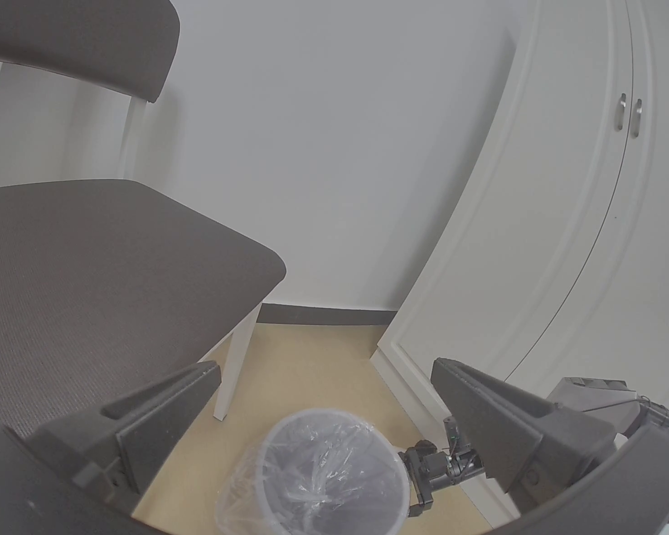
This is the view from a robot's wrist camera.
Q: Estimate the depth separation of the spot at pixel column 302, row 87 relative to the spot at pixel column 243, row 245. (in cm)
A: 19.4cm
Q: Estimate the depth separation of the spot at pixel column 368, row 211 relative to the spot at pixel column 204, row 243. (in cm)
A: 53.5cm
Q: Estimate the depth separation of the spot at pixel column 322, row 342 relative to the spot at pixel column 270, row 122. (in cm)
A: 37.5cm
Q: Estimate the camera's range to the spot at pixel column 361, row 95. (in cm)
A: 57.5cm
